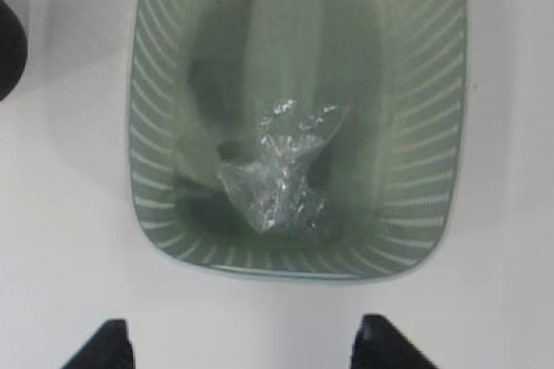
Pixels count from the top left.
In the left-right direction, the green basket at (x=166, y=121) is displaced from the claw by 4 centimetres to the left.
Relative to the gripper, the crumpled plastic sheet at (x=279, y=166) is on the right.
The along-axis distance from the fingertips to the crumpled plastic sheet works out to 22 centimetres.
